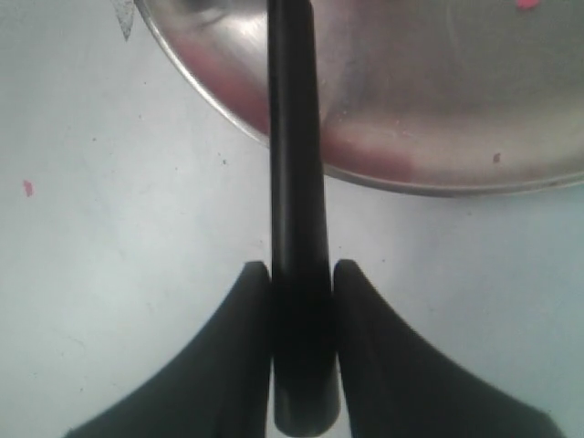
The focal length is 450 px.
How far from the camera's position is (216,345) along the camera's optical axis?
81 mm

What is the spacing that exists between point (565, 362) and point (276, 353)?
123 millimetres

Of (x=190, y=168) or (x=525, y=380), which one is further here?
(x=190, y=168)

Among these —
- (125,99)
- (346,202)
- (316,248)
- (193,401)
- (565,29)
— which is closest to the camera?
(193,401)

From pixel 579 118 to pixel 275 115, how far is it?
95 mm

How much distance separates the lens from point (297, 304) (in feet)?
0.32

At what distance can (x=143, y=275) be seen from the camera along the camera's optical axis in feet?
0.70

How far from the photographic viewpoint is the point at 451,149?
0.15 m

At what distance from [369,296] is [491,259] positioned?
3.29 inches

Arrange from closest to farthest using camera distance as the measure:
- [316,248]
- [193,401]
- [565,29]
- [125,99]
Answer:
[193,401] < [316,248] < [565,29] < [125,99]

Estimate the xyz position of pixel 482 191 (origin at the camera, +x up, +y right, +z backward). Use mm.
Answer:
(2, 60, -142)

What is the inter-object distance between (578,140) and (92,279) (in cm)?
21.2

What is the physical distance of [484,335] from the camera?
16.0cm

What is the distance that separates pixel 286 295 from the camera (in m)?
0.10

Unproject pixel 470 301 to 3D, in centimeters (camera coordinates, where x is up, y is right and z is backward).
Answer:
(-3.7, 6.4, -16.1)

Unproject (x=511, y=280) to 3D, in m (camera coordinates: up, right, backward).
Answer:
(-0.029, 0.076, -0.157)

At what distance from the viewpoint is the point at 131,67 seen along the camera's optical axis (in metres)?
0.21

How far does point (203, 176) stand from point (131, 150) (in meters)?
0.04

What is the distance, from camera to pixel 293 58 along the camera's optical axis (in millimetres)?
119

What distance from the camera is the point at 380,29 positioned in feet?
0.53

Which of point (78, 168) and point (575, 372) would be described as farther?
point (78, 168)

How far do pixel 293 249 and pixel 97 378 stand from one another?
0.548 ft

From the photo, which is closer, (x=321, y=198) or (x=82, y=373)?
(x=321, y=198)
